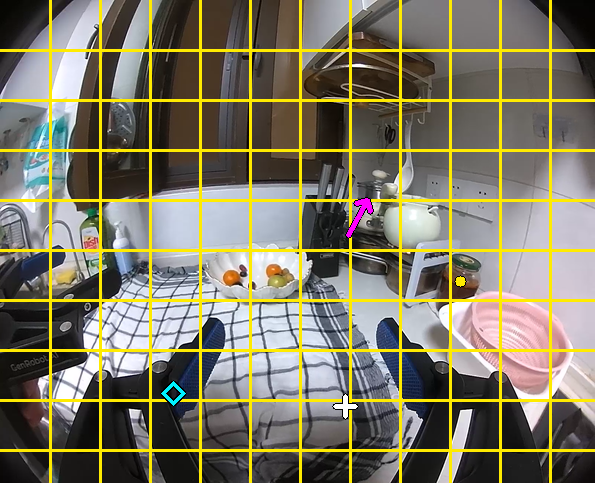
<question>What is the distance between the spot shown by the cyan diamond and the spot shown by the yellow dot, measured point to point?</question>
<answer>approximately 54.3 cm</answer>
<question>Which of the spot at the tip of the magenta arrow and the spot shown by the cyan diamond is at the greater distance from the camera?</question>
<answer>the spot at the tip of the magenta arrow</answer>
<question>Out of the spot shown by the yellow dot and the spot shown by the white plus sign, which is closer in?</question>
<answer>the spot shown by the white plus sign</answer>
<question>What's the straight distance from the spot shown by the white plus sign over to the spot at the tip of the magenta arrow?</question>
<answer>approximately 56.6 cm</answer>
